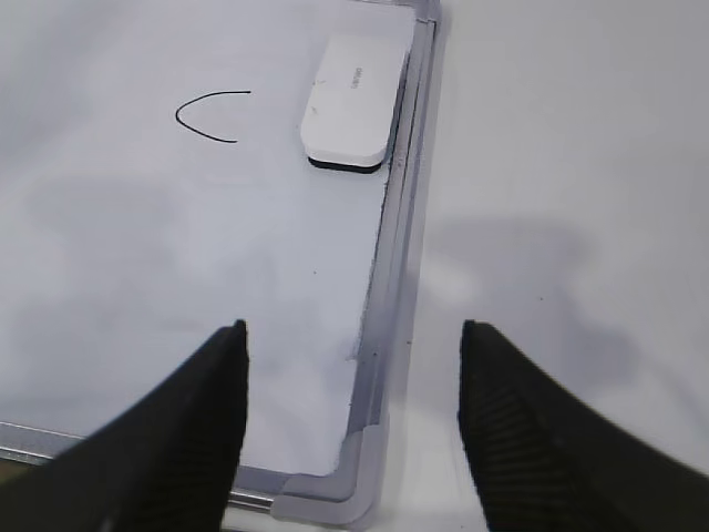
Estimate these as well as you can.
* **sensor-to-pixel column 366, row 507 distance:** 25.5 cm.
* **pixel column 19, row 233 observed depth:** 35.2 cm.
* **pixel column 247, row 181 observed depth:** 37.7 cm.
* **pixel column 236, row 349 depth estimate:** 10.4 cm.
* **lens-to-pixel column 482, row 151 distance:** 40.1 cm.
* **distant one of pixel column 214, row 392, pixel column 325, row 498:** Pixel column 325, row 498.
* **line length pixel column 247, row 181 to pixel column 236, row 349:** 28.6 cm.
